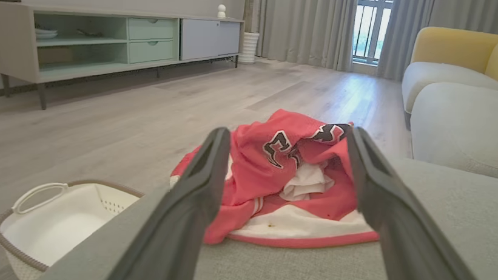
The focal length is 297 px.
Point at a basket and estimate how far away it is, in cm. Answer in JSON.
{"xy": [56, 221], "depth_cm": 66.8}
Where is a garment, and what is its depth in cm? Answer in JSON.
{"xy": [293, 173], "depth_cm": 33.3}
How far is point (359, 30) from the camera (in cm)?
379.1
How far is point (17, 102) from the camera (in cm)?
150.9
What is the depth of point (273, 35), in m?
3.978
